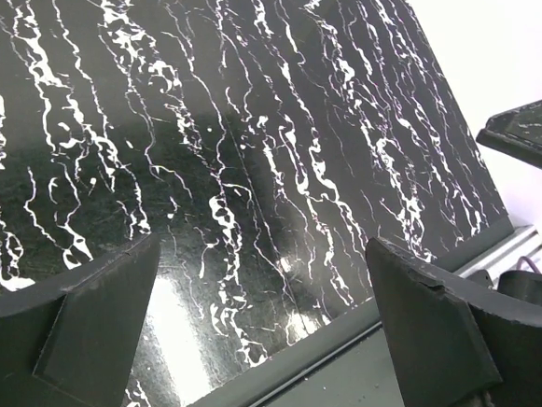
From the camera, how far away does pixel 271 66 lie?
1.774 ft

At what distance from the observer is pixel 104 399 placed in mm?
103

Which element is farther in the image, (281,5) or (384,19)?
(384,19)

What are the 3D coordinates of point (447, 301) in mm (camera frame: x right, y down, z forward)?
(42, 23, 87)

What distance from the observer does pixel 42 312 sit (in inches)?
2.91

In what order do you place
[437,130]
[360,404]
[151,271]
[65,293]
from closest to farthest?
[65,293], [151,271], [360,404], [437,130]

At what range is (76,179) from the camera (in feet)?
1.251

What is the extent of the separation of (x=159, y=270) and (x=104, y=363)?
0.305m

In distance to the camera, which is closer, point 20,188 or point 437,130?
point 20,188

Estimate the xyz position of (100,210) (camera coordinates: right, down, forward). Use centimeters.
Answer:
(-18.2, 0.7, 38.4)

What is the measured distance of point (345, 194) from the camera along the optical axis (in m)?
0.542

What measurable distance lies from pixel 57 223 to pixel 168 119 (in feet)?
0.569

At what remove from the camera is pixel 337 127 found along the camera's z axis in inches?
22.39

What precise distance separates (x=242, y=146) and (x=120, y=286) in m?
0.385

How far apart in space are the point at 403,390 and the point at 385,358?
429 millimetres

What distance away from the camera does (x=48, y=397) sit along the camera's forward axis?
77 millimetres

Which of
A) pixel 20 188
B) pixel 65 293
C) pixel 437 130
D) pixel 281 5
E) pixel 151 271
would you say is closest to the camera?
pixel 65 293

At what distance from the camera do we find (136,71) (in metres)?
0.443

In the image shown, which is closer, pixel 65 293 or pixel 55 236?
pixel 65 293

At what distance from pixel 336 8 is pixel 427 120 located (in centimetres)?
26.3

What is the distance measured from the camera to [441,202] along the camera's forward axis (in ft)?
2.080

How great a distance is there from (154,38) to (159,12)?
0.044m

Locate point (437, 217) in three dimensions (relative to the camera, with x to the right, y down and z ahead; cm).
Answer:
(28.5, 2.3, 62.0)
